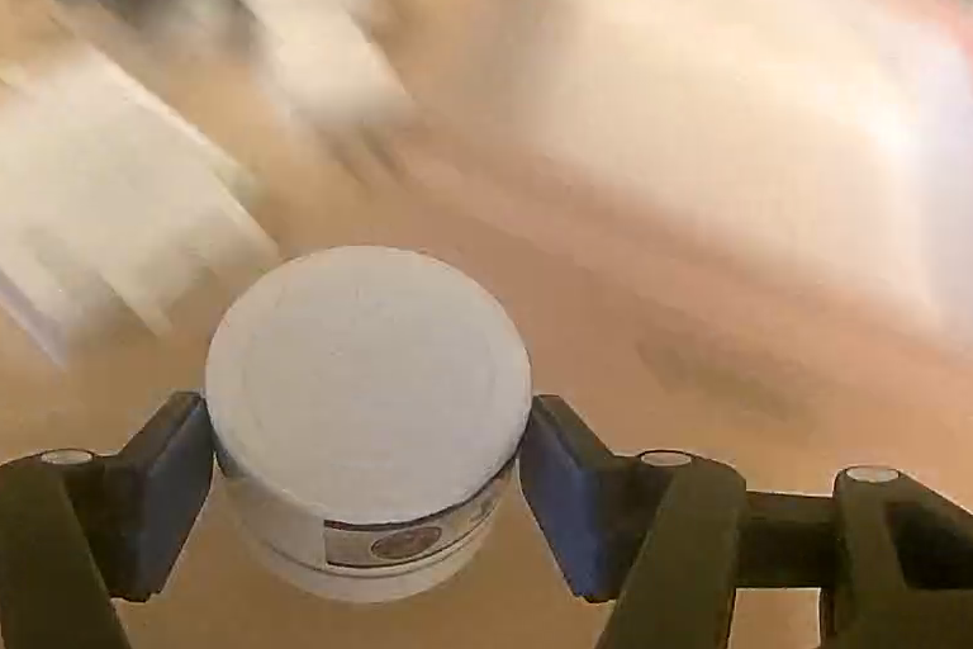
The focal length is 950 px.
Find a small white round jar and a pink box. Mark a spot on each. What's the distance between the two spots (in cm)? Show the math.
Small white round jar: pixel (365, 384), depth ≈ 11.7 cm
Pink box: pixel (768, 108), depth ≈ 34.8 cm
Offset across the image ≈ 17.4 cm
Depth offset = 34.8 − 11.7 = 23.1 cm
Straight-line distance = √(offset across the image² + depth offset²) = √(17.4² + 23.1²) = 28.9 cm
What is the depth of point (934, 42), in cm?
32.5
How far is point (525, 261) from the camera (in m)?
0.226
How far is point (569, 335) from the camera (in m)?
0.232
